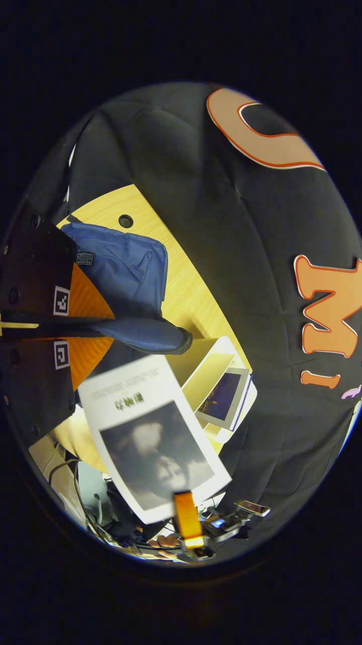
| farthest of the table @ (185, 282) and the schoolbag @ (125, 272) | table |
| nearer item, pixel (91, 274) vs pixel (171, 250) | pixel (91, 274) |
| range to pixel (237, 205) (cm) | 29.5 |
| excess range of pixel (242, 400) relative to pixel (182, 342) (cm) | 18.7 |
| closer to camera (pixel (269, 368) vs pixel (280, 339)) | pixel (280, 339) |
